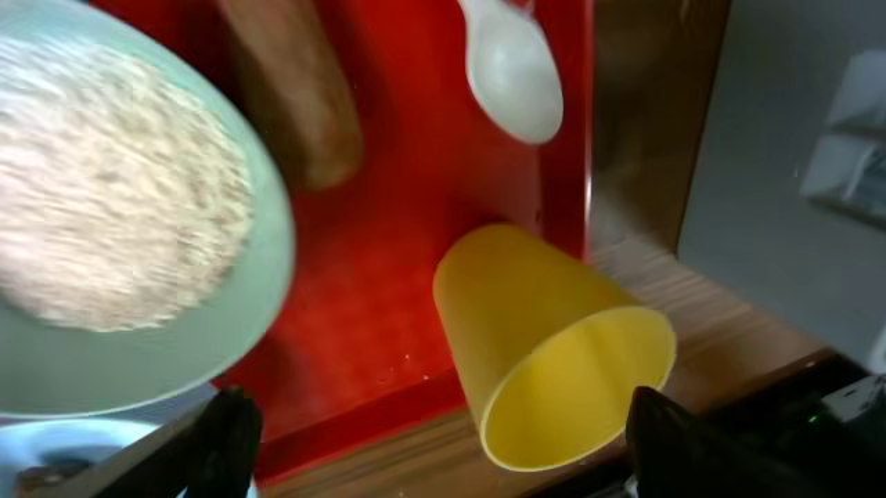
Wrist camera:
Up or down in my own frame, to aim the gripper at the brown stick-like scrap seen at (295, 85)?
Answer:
Shift up.
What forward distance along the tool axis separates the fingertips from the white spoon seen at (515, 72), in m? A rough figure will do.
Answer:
Around 0.11m to go.
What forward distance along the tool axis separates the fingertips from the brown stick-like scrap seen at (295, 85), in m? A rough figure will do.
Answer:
Around 0.07m to go.
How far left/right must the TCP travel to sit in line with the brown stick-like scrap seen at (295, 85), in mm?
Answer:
42mm to the left, more or less.
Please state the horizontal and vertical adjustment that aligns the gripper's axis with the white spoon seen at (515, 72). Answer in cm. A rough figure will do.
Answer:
Go 3cm to the right and 6cm up.
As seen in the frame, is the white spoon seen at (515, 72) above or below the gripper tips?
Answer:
In the frame, the white spoon seen at (515, 72) is above the gripper tips.
